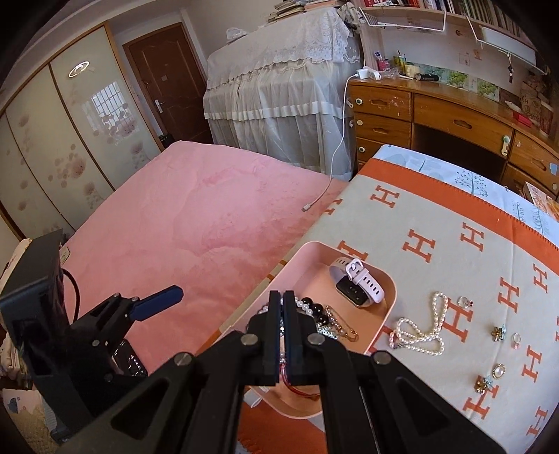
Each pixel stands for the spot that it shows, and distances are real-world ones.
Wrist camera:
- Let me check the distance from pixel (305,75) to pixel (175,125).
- 2.3 m
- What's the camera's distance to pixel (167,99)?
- 2.2 m
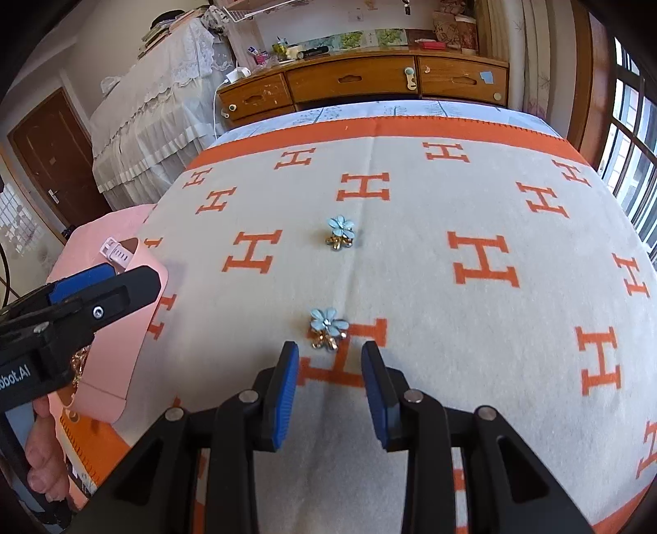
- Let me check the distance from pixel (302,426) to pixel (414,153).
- 0.3 m
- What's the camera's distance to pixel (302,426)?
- 0.1 m
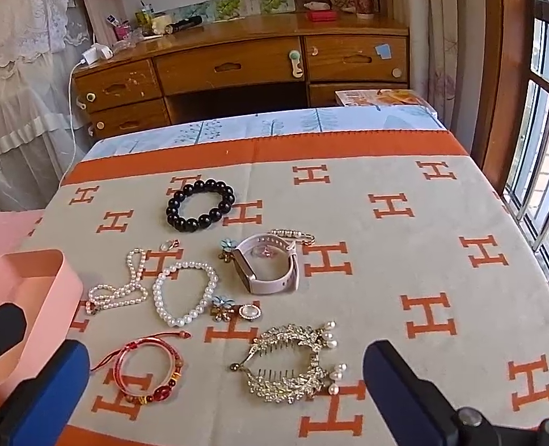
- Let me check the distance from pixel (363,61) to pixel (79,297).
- 1.0 m
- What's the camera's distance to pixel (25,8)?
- 0.9 m
